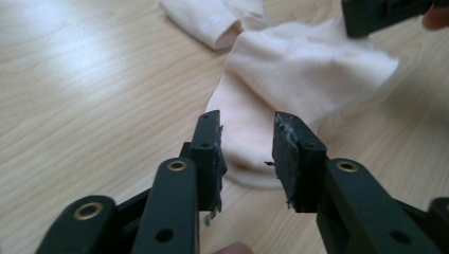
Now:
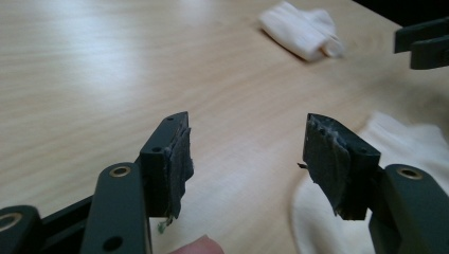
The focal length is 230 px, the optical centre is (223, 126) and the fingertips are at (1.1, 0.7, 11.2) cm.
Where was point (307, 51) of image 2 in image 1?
[214, 38]
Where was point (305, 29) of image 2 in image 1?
[212, 9]
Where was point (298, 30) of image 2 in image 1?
[203, 11]
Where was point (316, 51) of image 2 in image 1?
[224, 36]
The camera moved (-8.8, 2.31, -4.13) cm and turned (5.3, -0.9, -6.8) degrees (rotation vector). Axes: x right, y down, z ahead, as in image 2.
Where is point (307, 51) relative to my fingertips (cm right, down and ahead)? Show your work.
Same point in image 1: (214, 38)
Lens distortion: small
Without the rotation = (214, 38) rotated by (-5.3, 0.9, 6.8) degrees = (227, 61)
Parallax in x = 227 − 307 = -80 px
Pixels from centre = 227 − 223 = 4 px
Depth = (focal length × move right − pixels from centre × move ahead) / parallax = (230 × (-8.8) − 4 × (-4.13)) / (-80) = (-2024 − (-16.52)) / (-80) = -2007.48 / (-80) = 25.1 cm
Right of the camera = (x − centre x) × depth / focal length = (307 − 223) × 25.1 / 230 = 9.2 cm
Down from the camera = (y − centre y) × depth / focal length = (51 − 126) × 25.1 / 230 = -8.2 cm
From the fingertips = (right, down, depth) − fingertips = (9.2, -8.2, 25.1) − (1.1, 0.7, 11.2) = (8.1, -8.9, 13.9) cm
Would the fingertips close on that exact spot? no
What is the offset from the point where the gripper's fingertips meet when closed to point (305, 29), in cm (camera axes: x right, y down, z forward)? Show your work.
Same point in image 1: (212, 9)
Lens distortion: small
Without the rotation = (212, 9) rotated by (-5.3, 0.9, 6.8) degrees = (228, 34)
Parallax in x = 228 − 305 = -77 px
Pixels from centre = 228 − 223 = 5 px
Depth = (focal length × move right − pixels from centre × move ahead) / parallax = (230 × (-8.8) − 5 × (-4.13)) / (-77) = (-2024 − (-20.65)) / (-77) = -2003.35 / (-77) = 26.0 cm
Right of the camera ≈ 9.4 cm
Down from the camera ≈ -11.1 cm
From the fingertips = (right, down, depth) − fingertips = (9.4, -11.1, 26.0) − (1.1, 0.7, 11.2) = (8.3, -11.8, 14.8) cm
Would the fingertips close on that exact spot? no
